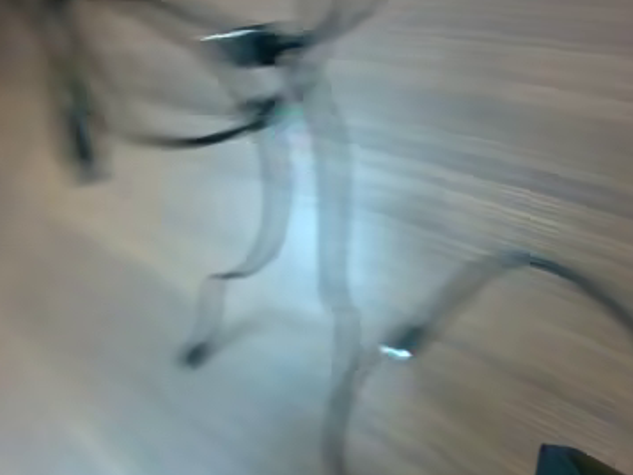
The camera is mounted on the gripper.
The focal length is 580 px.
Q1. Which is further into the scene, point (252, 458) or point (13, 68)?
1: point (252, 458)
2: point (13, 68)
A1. 2: point (13, 68)

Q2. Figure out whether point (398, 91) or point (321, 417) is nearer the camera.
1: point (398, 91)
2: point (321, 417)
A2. 2: point (321, 417)

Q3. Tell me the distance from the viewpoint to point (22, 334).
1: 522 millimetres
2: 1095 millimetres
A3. 1: 522 millimetres

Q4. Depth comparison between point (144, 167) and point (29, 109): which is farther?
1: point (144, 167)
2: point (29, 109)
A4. 2: point (29, 109)

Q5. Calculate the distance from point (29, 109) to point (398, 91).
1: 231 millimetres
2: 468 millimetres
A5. 2: 468 millimetres

